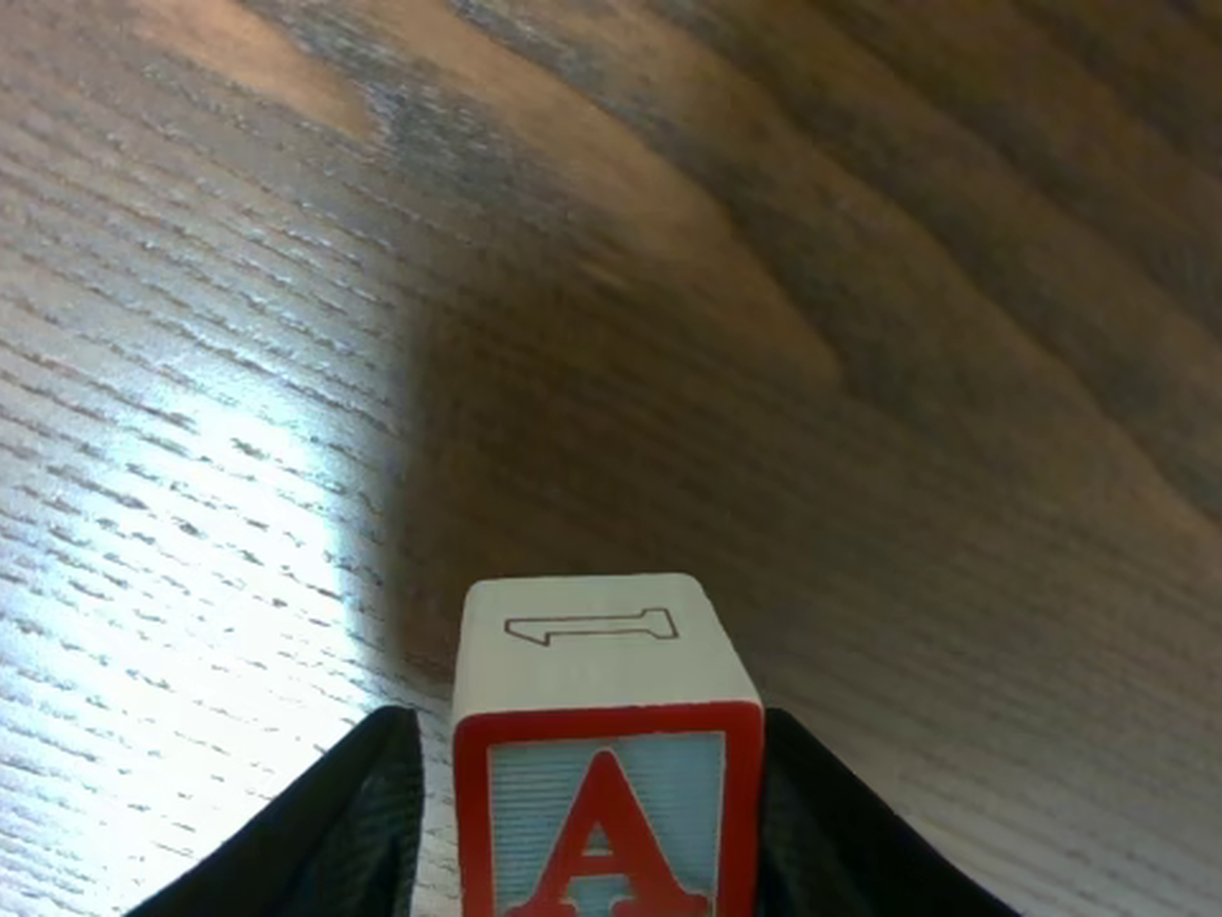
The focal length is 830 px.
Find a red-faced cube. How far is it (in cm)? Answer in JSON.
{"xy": [609, 724], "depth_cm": 7.6}
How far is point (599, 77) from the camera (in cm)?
9.0
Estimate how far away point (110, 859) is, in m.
0.112
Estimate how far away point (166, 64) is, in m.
0.087
